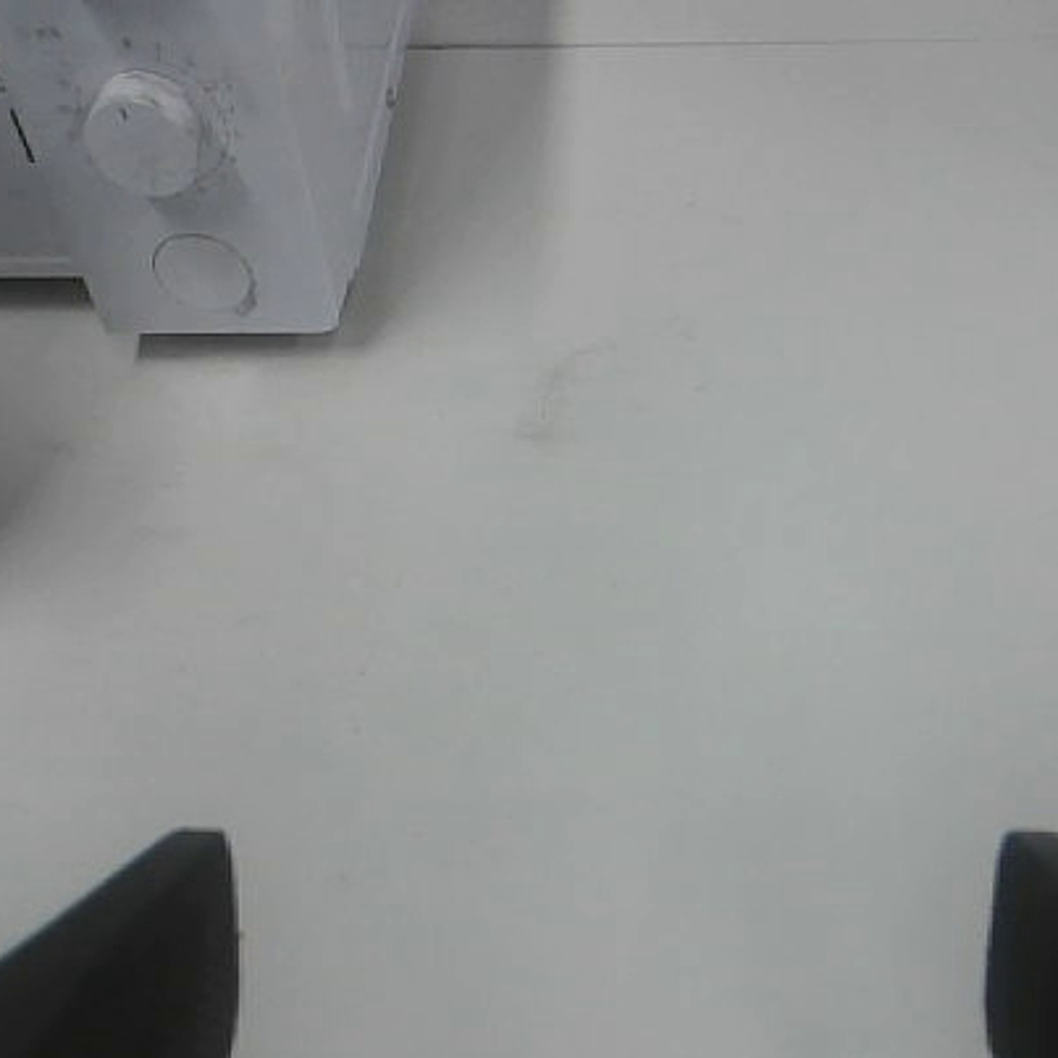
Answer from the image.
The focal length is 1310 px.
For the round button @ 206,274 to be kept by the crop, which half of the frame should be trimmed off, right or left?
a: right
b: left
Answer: a: right
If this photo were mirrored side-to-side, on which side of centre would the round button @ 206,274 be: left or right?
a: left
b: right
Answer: b: right
